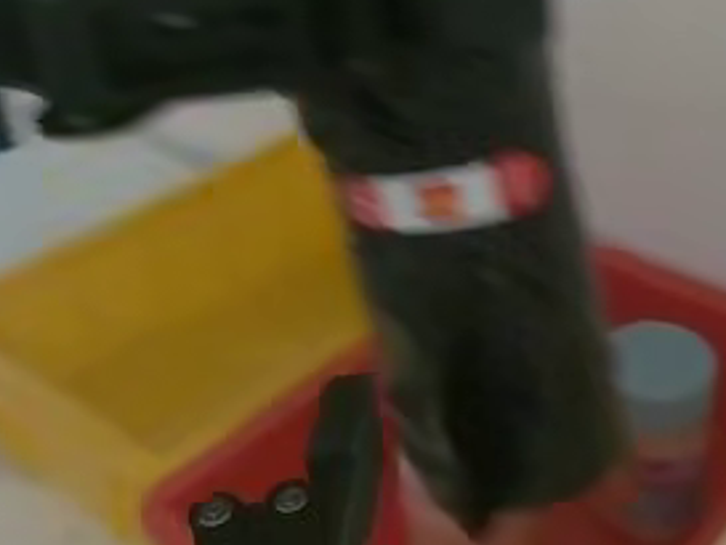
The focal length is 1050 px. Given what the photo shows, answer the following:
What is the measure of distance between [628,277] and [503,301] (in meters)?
0.31

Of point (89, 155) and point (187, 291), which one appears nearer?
point (187, 291)

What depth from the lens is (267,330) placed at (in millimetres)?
585

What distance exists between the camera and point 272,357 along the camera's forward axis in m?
0.57

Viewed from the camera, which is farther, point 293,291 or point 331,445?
point 293,291

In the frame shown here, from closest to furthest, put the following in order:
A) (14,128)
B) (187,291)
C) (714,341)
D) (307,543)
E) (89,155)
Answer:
(307,543)
(714,341)
(187,291)
(89,155)
(14,128)

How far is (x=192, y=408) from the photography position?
1.766 ft

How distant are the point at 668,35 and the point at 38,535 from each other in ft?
1.13

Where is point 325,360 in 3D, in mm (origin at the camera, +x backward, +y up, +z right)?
(-445, -36, -14)

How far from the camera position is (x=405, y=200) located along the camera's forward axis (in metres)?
0.18

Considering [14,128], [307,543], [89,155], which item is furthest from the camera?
[14,128]

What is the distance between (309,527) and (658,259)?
374 millimetres

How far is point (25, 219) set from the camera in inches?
27.45

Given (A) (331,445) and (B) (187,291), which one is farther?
(B) (187,291)

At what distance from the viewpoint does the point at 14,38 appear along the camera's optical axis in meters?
0.18

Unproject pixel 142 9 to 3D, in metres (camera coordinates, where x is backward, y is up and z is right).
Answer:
(-0.155, 0.038, -0.031)

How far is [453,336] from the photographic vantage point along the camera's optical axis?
0.637 ft

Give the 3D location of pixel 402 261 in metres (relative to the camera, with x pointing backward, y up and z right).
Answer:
(-0.188, 0.002, 0.007)

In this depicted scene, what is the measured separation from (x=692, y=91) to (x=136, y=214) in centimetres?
29.2

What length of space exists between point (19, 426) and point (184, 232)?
15.2 cm

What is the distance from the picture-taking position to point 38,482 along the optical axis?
1.662 ft

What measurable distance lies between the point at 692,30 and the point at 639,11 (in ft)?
0.09

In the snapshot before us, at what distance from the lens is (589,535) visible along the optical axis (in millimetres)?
437
